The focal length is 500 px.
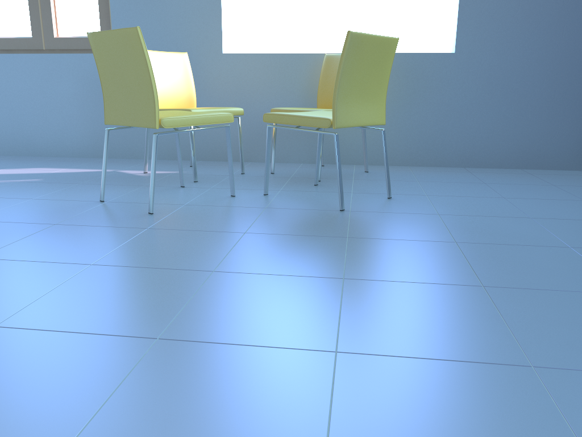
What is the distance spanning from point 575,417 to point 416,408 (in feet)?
0.78

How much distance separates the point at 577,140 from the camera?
315 cm

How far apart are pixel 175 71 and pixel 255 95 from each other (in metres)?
0.58

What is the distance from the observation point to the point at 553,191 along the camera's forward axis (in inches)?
99.1

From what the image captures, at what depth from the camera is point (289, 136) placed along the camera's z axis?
3.38 metres

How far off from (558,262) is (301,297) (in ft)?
2.62

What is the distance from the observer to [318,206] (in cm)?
214

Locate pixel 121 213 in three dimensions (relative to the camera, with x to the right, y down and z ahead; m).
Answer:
(-0.68, -0.02, 2.01)

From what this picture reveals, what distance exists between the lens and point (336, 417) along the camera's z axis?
2.50 feet

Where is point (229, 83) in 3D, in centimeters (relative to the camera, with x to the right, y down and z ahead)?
(-41, -90, 335)

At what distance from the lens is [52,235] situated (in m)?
1.70

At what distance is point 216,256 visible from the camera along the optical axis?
4.89ft

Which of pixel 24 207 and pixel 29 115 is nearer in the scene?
pixel 24 207

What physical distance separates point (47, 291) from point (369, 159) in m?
2.46

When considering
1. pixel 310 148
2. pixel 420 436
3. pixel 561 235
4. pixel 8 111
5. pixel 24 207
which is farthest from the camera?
pixel 8 111

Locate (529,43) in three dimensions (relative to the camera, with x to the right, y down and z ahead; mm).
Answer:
(1446, -1057, 3050)

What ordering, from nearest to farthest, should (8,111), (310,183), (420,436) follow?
(420,436)
(310,183)
(8,111)

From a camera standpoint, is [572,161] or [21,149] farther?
[21,149]

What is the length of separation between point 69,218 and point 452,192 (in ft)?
5.69

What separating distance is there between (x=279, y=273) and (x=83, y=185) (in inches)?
63.9

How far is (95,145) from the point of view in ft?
11.8

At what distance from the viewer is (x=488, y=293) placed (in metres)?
1.23

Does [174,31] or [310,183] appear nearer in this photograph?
[310,183]
